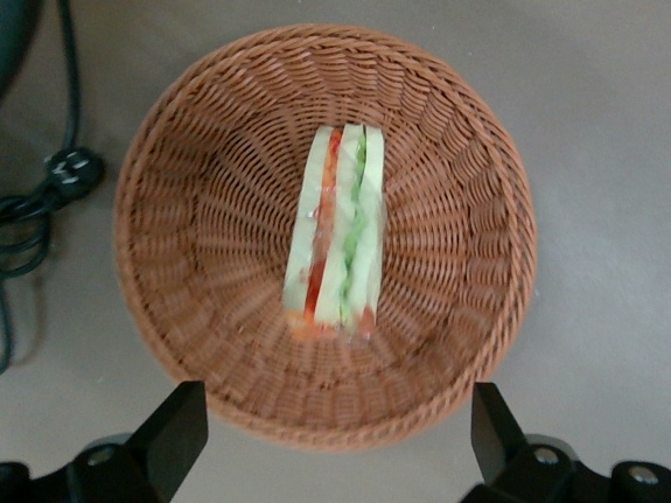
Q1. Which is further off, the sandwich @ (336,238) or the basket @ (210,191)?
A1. The basket.

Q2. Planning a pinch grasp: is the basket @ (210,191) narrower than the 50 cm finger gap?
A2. Yes.

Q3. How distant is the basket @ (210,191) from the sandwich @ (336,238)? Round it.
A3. 15 cm.

